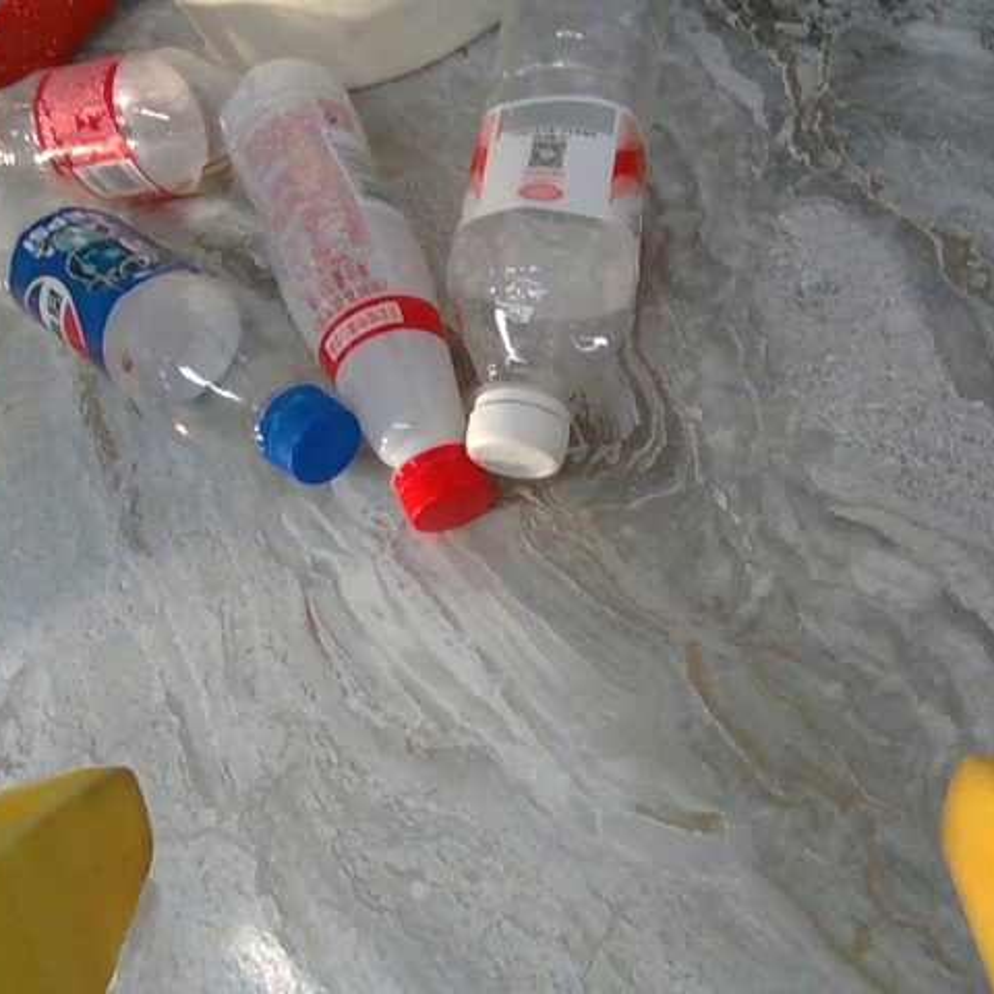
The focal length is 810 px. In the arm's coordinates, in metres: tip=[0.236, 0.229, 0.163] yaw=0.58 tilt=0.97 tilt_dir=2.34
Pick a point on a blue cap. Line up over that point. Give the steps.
Blue cap: pixel (309, 435)
Where the gripper would land: (690, 880)
Offset right in the picture: about -0.105 m
Offset up in the picture: about 0.131 m
Picture right, in the arm's axes = (cos(yaw), sin(yaw)) = (cos(0.58), sin(0.58)) = (0.836, 0.548)
Picture up, in the arm's axes = (-sin(yaw), cos(yaw)) = (-0.548, 0.836)
Move = offset right * picture right + offset up * picture up = -0.105 * (0.836, 0.548) + 0.131 * (-0.548, 0.836) = (-0.160, 0.052) m
Goal = tip + move = (0.236, 0.229) + (-0.160, 0.052) = (0.076, 0.281) m
Distance to move = sqrt((-0.160)^2 + 0.052^2) = 0.168 m
Already lined up (within 0.02 m)? 0.168 >= 0.02, so no
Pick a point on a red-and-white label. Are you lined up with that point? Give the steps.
Red-and-white label: pixel (77, 123)
Where the gripper would land: (690, 880)
Offset right in the picture: about -0.234 m
Offset up in the picture: about 0.310 m
Picture right, in the arm's axes = (cos(yaw), sin(yaw)) = (cos(0.58), sin(0.58)) = (0.836, 0.548)
Picture up, in the arm's axes = (-sin(yaw), cos(yaw)) = (-0.548, 0.836)
Move = offset right * picture right + offset up * picture up = -0.234 * (0.836, 0.548) + 0.310 * (-0.548, 0.836) = (-0.366, 0.131) m
Goal = tip + move = (0.236, 0.229) + (-0.366, 0.131) = (-0.130, 0.360) m
Distance to move = sqrt((-0.366)^2 + 0.131^2) = 0.389 m
Lined up (within 0.02 m)? 0.389 >= 0.02, so no
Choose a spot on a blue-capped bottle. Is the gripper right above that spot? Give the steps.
Blue-capped bottle: pixel (189, 342)
Where the gripper would land: (690, 880)
Offset right in the picture: about -0.151 m
Offset up in the picture: about 0.172 m
Picture right, in the arm's axes = (cos(yaw), sin(yaw)) = (cos(0.58), sin(0.58)) = (0.836, 0.548)
Picture up, in the arm's axes = (-sin(yaw), cos(yaw)) = (-0.548, 0.836)
Move = offset right * picture right + offset up * picture up = -0.151 * (0.836, 0.548) + 0.172 * (-0.548, 0.836) = (-0.220, 0.061) m
Goal = tip + move = (0.236, 0.229) + (-0.220, 0.061) = (0.016, 0.290) m
Distance to move = sqrt((-0.220)^2 + 0.061^2) = 0.228 m
Lined up (within 0.02 m)? 0.228 >= 0.02, so no
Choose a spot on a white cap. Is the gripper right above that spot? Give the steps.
White cap: pixel (520, 423)
Where the gripper would land: (690, 880)
Offset right in the picture: about -0.034 m
Offset up in the picture: about 0.124 m
Picture right, in the arm's axes = (cos(yaw), sin(yaw)) = (cos(0.58), sin(0.58)) = (0.836, 0.548)
Picture up, in the arm's axes = (-sin(yaw), cos(yaw)) = (-0.548, 0.836)
Move = offset right * picture right + offset up * picture up = -0.034 * (0.836, 0.548) + 0.124 * (-0.548, 0.836) = (-0.096, 0.085) m
Goal = tip + move = (0.236, 0.229) + (-0.096, 0.085) = (0.140, 0.314) m
Distance to move = sqrt((-0.096)^2 + 0.085^2) = 0.128 m
Lined up (within 0.02 m)? 0.128 >= 0.02, so no
